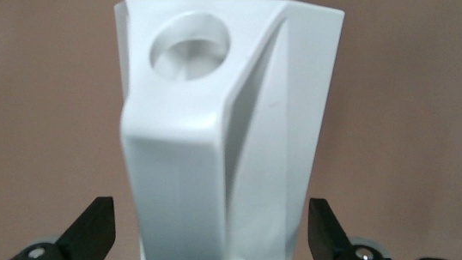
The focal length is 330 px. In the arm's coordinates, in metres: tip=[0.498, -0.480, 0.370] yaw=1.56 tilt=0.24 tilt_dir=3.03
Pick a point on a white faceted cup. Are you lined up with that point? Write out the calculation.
White faceted cup: pixel (220, 140)
Where the gripper would land: (211, 218)
Error right in the picture ~ 0.006 m
Error up in the picture ~ 0.038 m
Picture right, in the arm's axes = (cos(yaw), sin(yaw)) = (cos(1.56), sin(1.56)) = (0.011, 1.000)
Picture up, in the arm's axes = (-sin(yaw), cos(yaw)) = (-1.000, 0.011)
Move = error right * picture right + error up * picture up = 0.006 * (0.011, 1.000) + 0.038 * (-1.000, 0.011) = (-0.038, 0.006) m
New position = tip + move = (0.498, -0.480) + (-0.038, 0.006) = (0.460, -0.474) m
Distance to move = sqrt((-0.038)**2 + 0.006**2) = 0.038 m
Lined up (within 0.02 m)? 0.038 >= 0.02, so no
